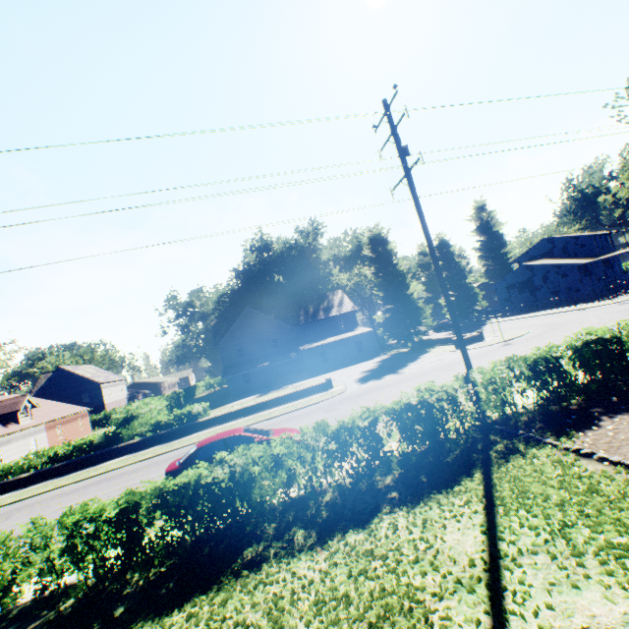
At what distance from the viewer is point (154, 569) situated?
707 cm

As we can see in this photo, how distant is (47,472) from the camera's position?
66.8 feet

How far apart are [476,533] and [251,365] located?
3617cm

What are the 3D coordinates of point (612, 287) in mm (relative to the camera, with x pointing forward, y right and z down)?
(32031, 30380, -2753)

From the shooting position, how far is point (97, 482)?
16.5 metres

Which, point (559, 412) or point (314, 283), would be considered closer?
point (559, 412)

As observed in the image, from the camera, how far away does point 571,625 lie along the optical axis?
3.69m

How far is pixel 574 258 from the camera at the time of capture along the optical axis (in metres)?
45.6

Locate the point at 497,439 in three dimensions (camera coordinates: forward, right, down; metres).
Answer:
(8.79, 5.12, 3.50)

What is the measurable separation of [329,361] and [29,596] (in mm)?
34140

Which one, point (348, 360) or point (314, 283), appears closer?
point (348, 360)

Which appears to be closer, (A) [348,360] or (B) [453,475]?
(B) [453,475]

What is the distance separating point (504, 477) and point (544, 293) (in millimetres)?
46554

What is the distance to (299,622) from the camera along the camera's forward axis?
4750 millimetres

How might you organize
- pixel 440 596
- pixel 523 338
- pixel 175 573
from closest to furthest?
1. pixel 440 596
2. pixel 175 573
3. pixel 523 338

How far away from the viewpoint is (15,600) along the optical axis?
6352mm

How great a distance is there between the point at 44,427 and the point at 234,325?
24.3 metres

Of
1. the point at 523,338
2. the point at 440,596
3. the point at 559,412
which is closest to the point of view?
the point at 440,596

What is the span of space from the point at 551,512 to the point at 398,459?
338cm

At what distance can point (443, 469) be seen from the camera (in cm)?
793

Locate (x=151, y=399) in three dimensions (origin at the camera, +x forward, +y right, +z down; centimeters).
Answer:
(2859, -1479, 773)

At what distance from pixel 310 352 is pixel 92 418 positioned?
3667 cm

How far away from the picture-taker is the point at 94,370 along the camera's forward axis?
58.8 meters
